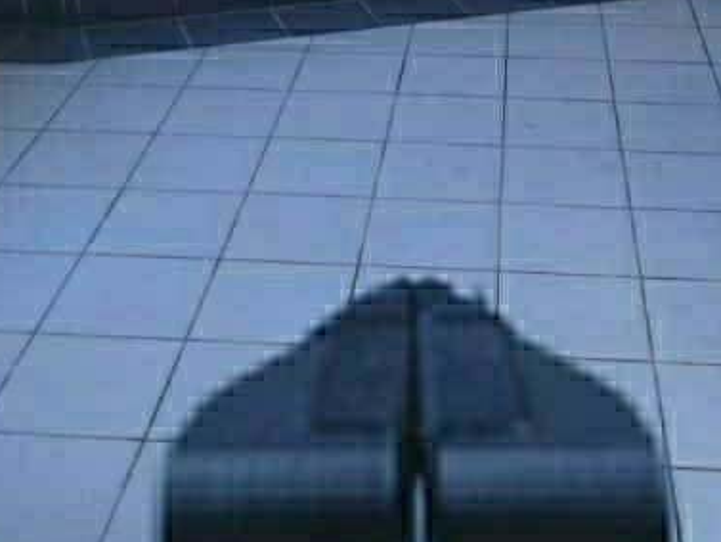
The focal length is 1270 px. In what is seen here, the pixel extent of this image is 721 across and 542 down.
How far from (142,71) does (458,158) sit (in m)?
0.881

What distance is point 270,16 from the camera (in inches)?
132.39

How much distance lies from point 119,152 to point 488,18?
1127mm

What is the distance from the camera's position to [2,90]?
118.23 inches

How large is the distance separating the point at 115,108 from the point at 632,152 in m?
1.168

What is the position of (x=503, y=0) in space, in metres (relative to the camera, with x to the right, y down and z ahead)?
(0.391, -0.740, 3.424)

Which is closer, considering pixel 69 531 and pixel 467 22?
pixel 69 531

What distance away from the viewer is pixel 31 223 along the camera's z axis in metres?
2.466

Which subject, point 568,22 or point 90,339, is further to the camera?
point 568,22

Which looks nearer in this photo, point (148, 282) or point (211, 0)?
point (148, 282)

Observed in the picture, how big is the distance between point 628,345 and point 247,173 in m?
0.938

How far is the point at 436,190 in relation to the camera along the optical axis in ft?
8.298

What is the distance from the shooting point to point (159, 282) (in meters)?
2.266

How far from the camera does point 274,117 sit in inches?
112.04

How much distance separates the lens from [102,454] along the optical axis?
185.8 centimetres

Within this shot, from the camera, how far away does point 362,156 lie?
8.761ft

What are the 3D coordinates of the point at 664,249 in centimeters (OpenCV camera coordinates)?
(56.3, -3.9, 230.7)

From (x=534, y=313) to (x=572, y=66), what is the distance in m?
1.092

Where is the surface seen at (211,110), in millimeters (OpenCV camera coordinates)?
(-339, -366, 2883)

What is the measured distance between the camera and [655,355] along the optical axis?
2.021 m

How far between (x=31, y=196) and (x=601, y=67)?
137.8 cm
